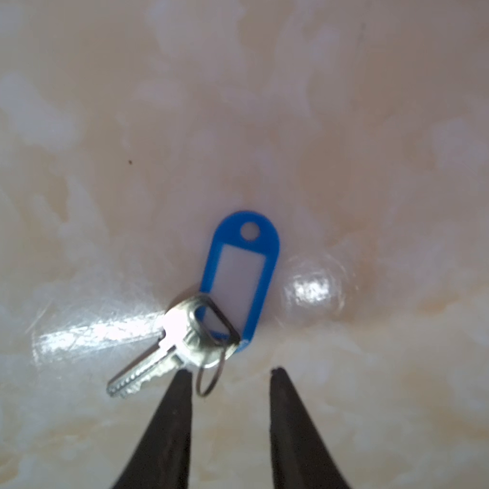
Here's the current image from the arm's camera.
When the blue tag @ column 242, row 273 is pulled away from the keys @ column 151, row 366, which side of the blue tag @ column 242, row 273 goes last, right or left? Left
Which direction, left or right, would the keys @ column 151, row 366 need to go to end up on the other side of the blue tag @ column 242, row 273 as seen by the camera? Right
